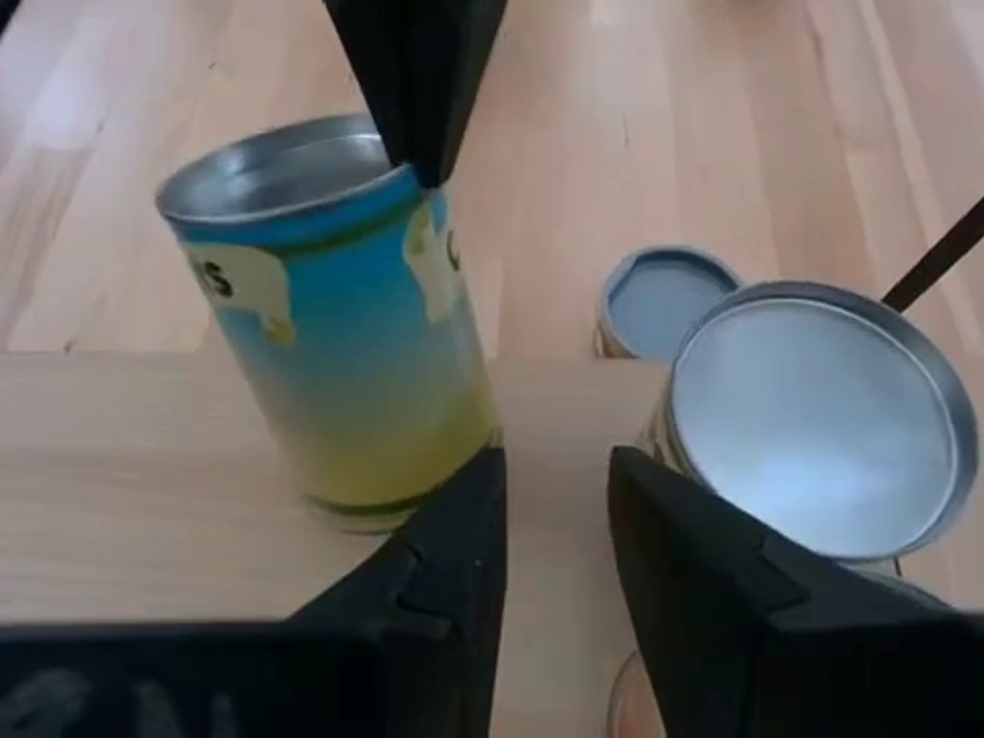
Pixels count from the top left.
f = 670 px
Which way should the camera pan to bring the shiny lid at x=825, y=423 to the centre of the view, left or right? -> Right
Camera's-eye view: which sideways move, right or left, would risk hitting the shiny lid? -> Right
